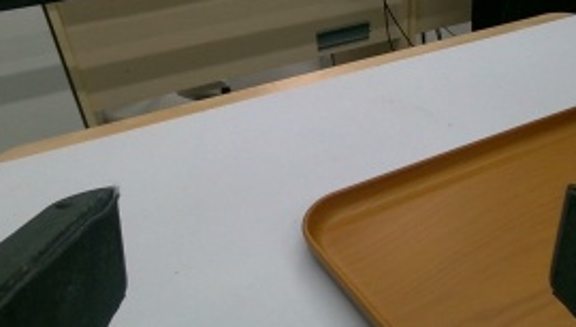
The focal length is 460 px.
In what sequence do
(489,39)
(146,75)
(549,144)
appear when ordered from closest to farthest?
(549,144) → (489,39) → (146,75)

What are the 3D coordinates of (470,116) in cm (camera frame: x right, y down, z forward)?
(14.6, -3.7, 37.3)

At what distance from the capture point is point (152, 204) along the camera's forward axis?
1.018 ft

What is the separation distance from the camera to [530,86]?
1.358ft

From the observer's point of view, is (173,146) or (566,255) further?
(173,146)

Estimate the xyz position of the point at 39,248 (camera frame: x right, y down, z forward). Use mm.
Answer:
(-38, 13, 69)

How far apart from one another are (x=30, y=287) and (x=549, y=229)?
9.51 inches

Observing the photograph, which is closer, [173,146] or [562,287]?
[562,287]

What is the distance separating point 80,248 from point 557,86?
17.12 inches

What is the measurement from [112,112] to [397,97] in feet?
3.870

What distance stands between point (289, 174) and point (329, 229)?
0.079m

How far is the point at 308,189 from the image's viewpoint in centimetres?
30.3

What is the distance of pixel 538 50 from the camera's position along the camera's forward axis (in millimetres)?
498

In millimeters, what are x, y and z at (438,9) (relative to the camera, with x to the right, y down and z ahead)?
(538, -549, 1671)

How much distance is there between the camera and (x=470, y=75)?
0.454 m

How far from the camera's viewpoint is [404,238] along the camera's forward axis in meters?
0.244

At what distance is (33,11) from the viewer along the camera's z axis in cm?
119.7

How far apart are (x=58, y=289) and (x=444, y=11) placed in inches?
71.30

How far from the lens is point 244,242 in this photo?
0.262 meters

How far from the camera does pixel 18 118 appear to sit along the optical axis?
126.9 cm

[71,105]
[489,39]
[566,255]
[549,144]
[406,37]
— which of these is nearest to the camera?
[566,255]
